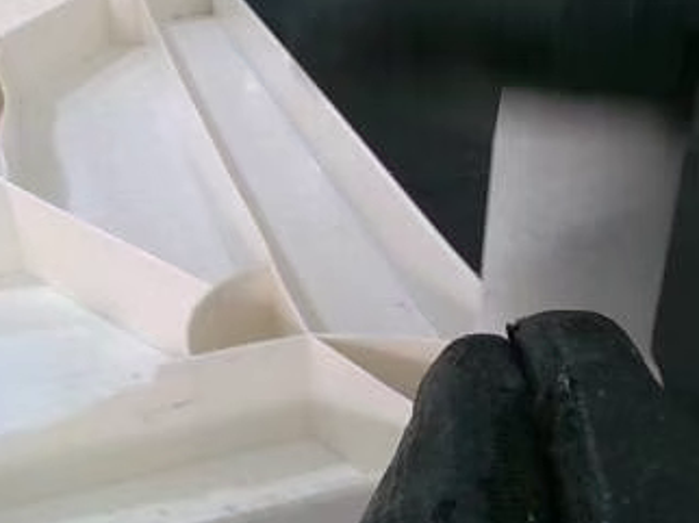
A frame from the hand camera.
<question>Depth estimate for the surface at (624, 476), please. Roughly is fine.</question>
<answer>Estimated at 0.06 m.</answer>
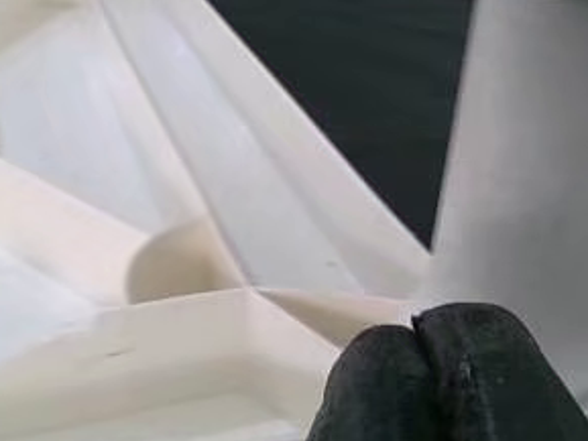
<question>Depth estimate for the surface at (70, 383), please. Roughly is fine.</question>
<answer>Estimated at 0.19 m.</answer>
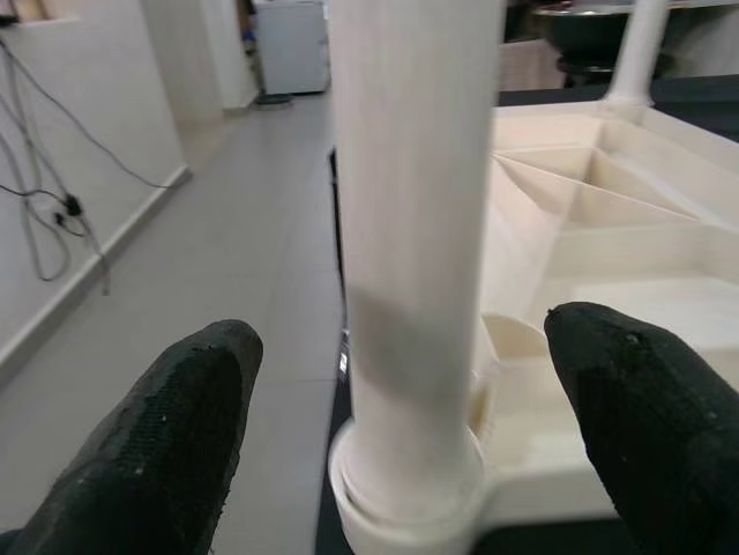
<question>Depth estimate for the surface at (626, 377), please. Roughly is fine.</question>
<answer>Estimated at 0.07 m.</answer>
